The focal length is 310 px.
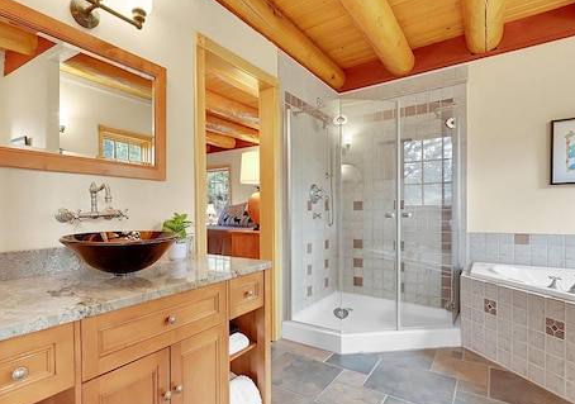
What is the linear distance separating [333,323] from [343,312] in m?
0.22

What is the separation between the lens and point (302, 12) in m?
2.60

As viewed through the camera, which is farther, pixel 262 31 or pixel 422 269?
pixel 422 269

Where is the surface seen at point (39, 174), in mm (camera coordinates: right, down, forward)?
(-1016, -114, 1146)

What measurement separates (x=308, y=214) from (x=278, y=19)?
5.37 ft

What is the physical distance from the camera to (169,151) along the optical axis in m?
1.70

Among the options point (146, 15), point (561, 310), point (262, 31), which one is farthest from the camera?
point (262, 31)

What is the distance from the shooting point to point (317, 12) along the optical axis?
2607mm

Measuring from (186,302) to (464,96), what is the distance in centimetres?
320

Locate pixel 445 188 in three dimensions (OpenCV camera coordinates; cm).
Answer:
(144, -10, 322)

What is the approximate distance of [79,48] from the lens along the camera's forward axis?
4.31 feet

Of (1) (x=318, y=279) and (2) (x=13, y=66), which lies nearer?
(2) (x=13, y=66)

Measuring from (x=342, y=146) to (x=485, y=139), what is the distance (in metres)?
1.22

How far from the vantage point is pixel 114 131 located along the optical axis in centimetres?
145

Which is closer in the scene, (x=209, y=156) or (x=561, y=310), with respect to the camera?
(x=561, y=310)

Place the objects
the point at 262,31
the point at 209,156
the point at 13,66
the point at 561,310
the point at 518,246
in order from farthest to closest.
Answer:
the point at 209,156
the point at 518,246
the point at 262,31
the point at 561,310
the point at 13,66

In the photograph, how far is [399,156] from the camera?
321cm

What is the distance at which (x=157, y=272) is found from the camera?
1.18 m

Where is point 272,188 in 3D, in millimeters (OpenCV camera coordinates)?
(-148, -103, 2634)

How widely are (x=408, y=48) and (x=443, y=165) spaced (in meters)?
1.10

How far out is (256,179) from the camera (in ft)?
10.9

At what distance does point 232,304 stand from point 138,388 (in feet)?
1.58

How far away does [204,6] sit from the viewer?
2.01 meters
